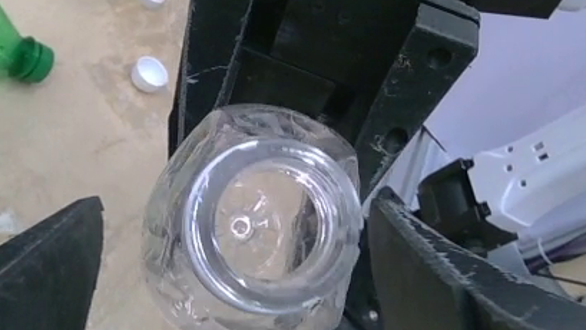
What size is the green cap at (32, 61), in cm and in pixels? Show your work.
Actual size ≈ 2.9 cm
Opposite edges: (26, 81), (39, 43)
Size in the image = √((39 − 26)² + (81 − 43)²) = 40 px
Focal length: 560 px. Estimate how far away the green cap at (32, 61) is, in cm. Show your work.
Depth = focal length × actual size / size in the image = 560 × 2.9 / 40 = 40.6 cm
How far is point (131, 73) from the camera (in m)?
0.495
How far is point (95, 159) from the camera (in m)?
0.429
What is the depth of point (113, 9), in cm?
52.7
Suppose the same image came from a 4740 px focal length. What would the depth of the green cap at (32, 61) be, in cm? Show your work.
Depth = focal length × actual size / size in the image = 4740 × 2.9 / 40 = 343.6 cm
